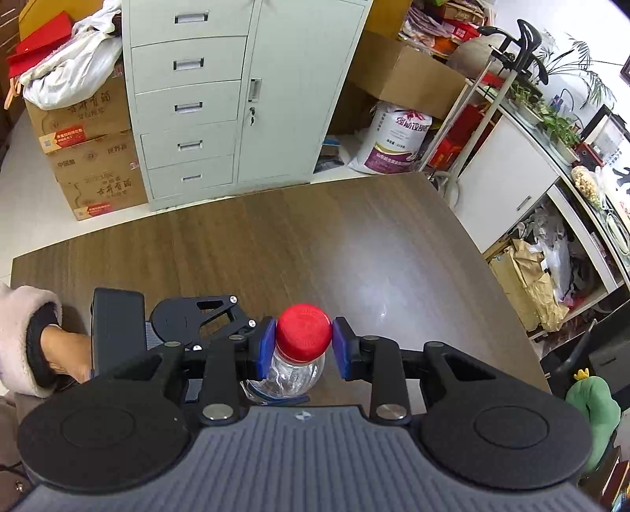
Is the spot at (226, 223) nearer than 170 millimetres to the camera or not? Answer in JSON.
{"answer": false}
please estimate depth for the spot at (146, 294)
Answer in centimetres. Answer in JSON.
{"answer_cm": 32.2}
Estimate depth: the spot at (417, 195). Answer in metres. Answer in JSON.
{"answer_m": 0.542}
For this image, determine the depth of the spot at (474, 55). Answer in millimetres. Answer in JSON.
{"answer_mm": 1165}
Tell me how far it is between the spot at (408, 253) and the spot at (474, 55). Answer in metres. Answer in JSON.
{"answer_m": 1.566}
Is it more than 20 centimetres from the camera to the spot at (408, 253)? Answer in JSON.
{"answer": true}
